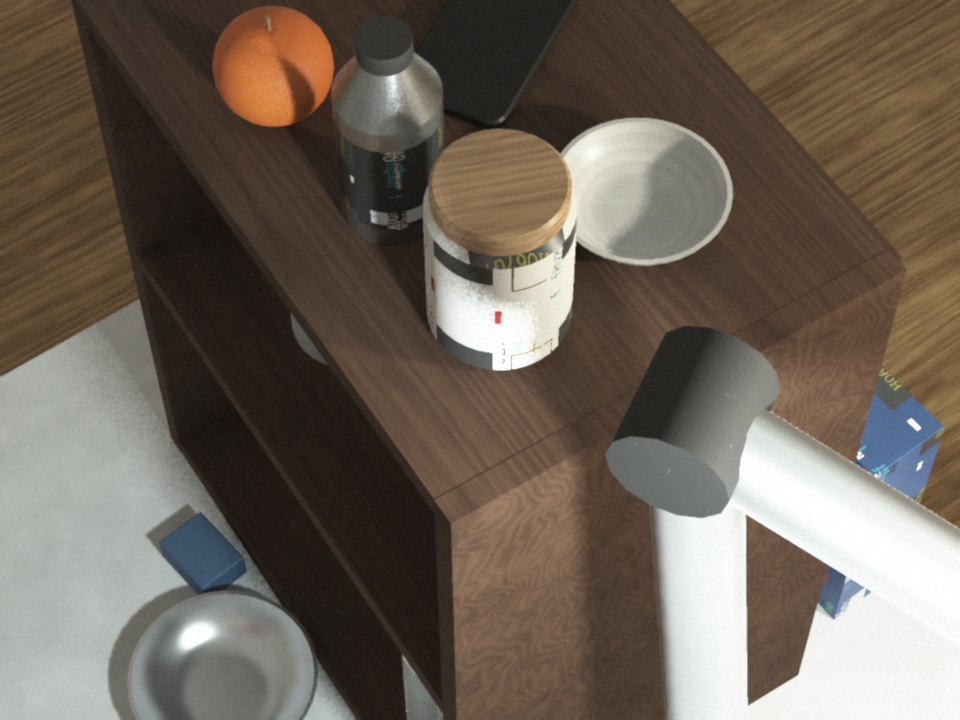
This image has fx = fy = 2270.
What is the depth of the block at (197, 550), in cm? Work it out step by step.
Real size ~ 5.8 cm
Opposite edges: (177, 529), (228, 584)
Size in pixels = sqrt((228 - 177)**2 + (584 - 529)**2) = 75 px
Distance = focal length * real size / size in pixels = 2270 * 5.8 / 75 = 175.5 cm
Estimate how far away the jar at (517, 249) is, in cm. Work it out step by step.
Real size ~ 7.7 cm
Opposite edges: (424, 249), (574, 249)
Size in pixels = 574 - 424 = 150 px
Distance = focal length * real size / size in pixels = 2270 * 7.7 / 150 = 116.5 cm
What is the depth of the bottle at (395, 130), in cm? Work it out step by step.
Real size ~ 5.8 cm
Opposite edges: (334, 133), (443, 128)
Size in pixels = sqrt((443 - 334)**2 + (133 - 128)**2) = 109 px
Distance = focal length * real size / size in pixels = 2270 * 5.8 / 109 = 120.8 cm
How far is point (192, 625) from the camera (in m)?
1.710
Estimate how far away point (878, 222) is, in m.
2.698
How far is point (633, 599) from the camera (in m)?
1.398
